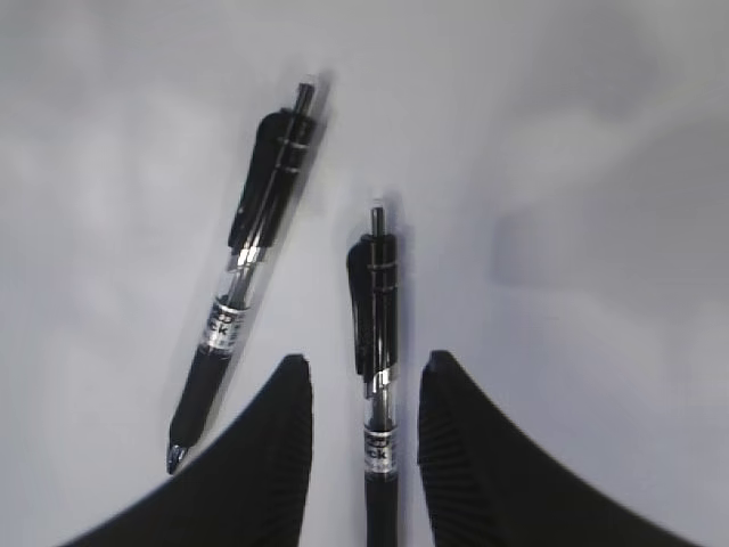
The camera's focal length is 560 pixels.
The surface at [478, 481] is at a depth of 2.9 inches.
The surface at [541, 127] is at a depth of 6.4 inches.
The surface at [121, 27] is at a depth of 6.8 inches.
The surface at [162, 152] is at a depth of 7.1 inches.
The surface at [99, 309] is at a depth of 7.9 inches.
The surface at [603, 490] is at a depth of 7.6 inches.
